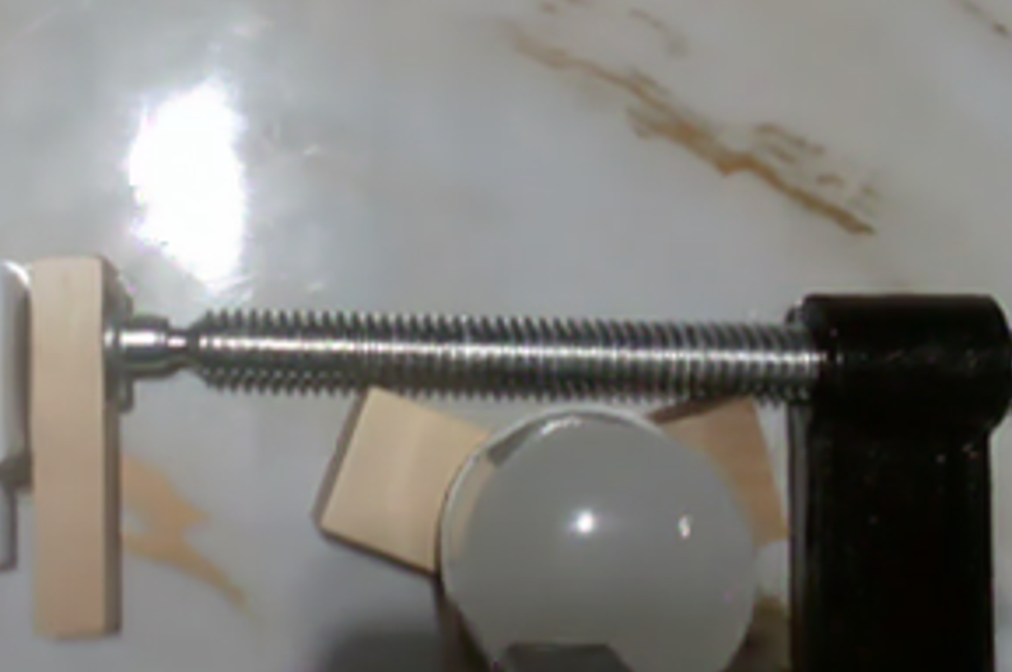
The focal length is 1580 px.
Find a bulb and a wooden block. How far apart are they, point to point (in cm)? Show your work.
Bulb: at (593, 519), depth ~ 26.0 cm
Wooden block: at (71, 414), depth ~ 31.7 cm
Gap in the image plane ~ 9.5 cm
Depth gap = 31.7 - 26.0 = 5.7 cm
Total distance = sqrt(gap in the image plane**2 + depth gap**2) = sqrt(9.5**2 + 5.7**2) = 11.1 cm
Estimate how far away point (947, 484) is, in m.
0.330
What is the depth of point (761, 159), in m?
0.347
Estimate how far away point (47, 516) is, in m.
0.318
